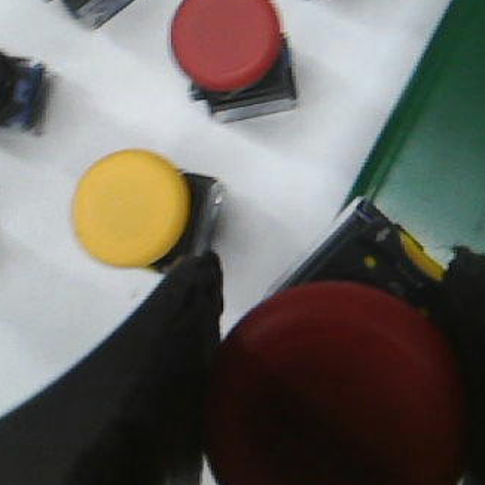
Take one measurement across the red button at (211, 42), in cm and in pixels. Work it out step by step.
Physical size: about 3.7 cm
Opposite edges: (177, 60), (275, 11)
Apparent size = sqrt((275 - 177)^2 + (60 - 11)^2) = 110 px
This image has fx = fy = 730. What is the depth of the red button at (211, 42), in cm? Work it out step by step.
Depth = focal length * physical size / apparent size = 730 * 3.7 / 110 = 24.6 cm
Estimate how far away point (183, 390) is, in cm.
9.8
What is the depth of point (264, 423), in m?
0.10
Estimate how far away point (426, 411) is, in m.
0.10
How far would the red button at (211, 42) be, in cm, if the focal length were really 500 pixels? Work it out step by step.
Depth = focal length * physical size / apparent size = 500 * 3.7 / 110 = 16.8 cm
